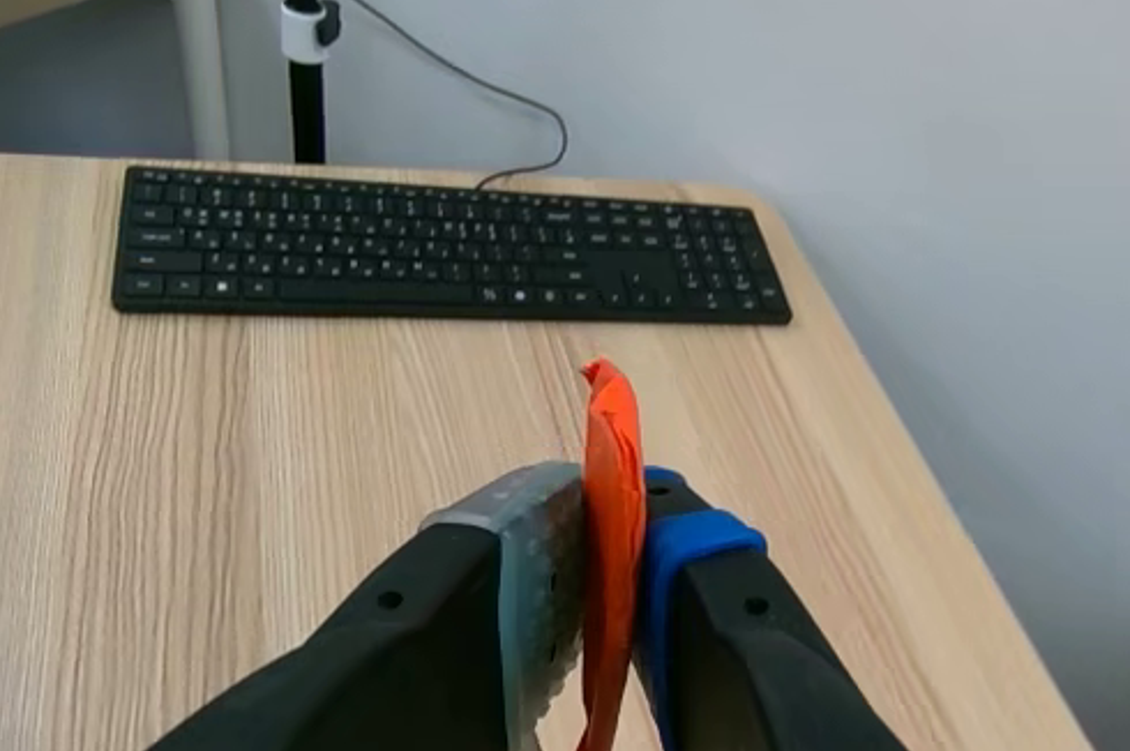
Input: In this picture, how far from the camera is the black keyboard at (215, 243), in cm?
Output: 52.3 centimeters
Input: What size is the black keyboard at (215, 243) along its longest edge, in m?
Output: 0.408 meters
